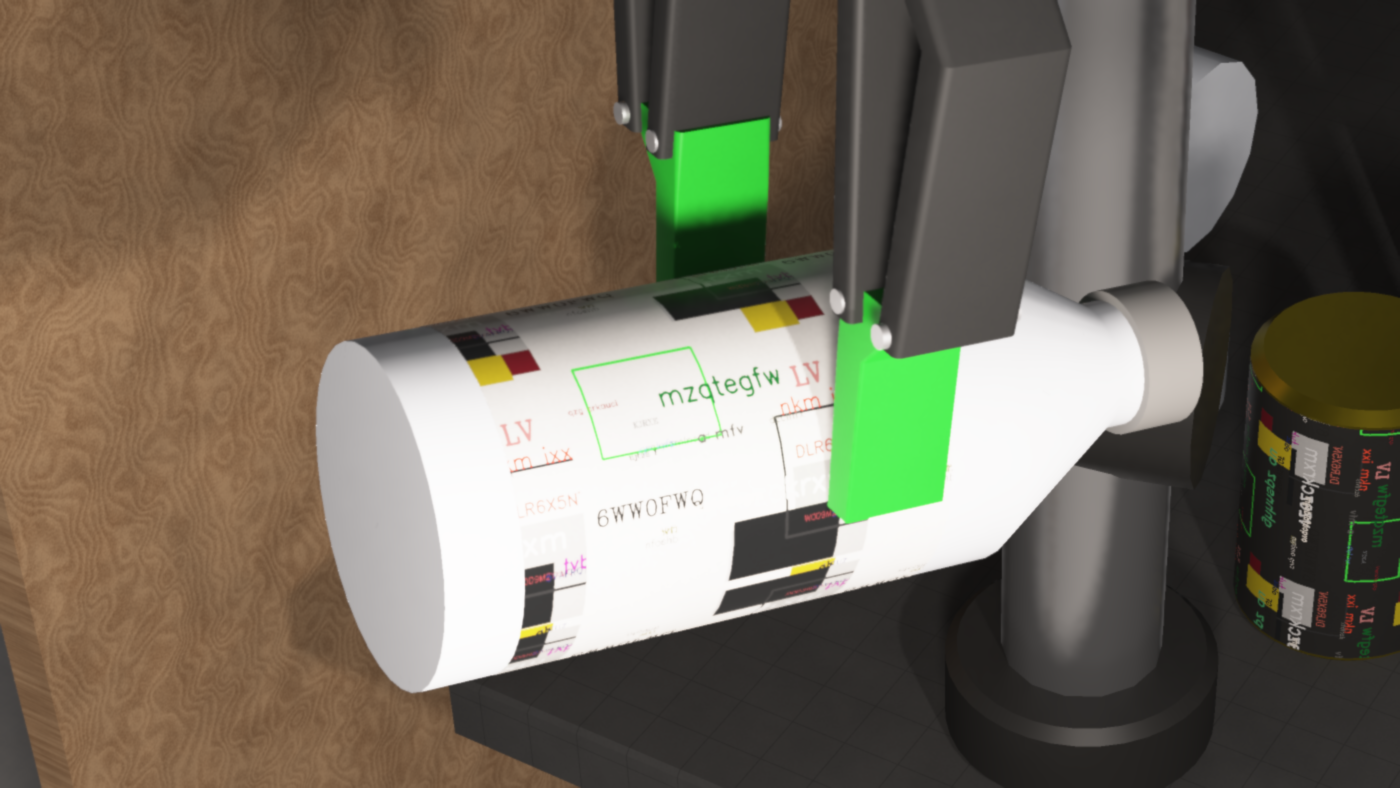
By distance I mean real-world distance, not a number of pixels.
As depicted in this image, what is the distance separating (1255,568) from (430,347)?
1.853ft

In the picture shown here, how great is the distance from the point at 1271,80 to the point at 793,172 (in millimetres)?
341

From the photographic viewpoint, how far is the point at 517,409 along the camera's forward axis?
0.551 m

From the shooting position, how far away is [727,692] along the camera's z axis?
3.516 ft

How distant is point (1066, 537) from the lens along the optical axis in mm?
971

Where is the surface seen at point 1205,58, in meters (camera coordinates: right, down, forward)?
(0.178, -0.118, 1.088)

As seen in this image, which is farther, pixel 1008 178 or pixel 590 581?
pixel 590 581

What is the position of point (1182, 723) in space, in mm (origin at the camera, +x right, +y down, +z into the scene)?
(157, 107, 1007)

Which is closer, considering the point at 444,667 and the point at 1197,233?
the point at 444,667

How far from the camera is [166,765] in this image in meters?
1.312

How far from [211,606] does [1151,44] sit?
0.589 metres

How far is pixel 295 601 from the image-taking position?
1.358 meters

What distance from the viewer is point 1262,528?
105.2 cm

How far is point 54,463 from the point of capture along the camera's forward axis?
3.893 feet

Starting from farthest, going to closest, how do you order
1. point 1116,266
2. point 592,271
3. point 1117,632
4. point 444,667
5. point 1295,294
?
point 592,271 → point 1295,294 → point 1117,632 → point 1116,266 → point 444,667

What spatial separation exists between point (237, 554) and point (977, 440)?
768 millimetres

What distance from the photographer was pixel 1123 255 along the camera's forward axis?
0.901 m

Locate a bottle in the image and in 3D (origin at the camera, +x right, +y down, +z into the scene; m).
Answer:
(684,459), at (-0.003, 0.012, 0.559)
